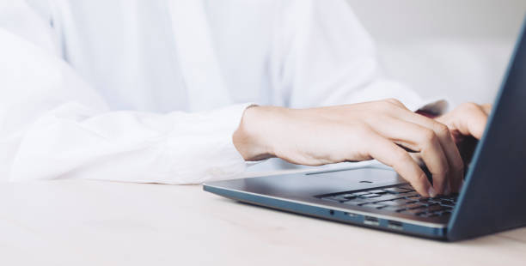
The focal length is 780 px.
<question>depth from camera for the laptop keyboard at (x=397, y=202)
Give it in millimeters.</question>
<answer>Looks like 674 mm.</answer>
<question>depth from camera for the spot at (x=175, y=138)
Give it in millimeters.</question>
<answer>Looks like 926 mm.</answer>
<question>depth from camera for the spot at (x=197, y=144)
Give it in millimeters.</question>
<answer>Looks like 916 mm.</answer>
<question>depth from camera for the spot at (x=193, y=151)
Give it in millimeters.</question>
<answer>Looks like 913 mm.</answer>
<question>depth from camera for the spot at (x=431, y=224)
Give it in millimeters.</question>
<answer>Looks like 590 mm.</answer>
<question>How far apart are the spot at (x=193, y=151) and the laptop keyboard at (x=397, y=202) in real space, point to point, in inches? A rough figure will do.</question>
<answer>~12 in</answer>
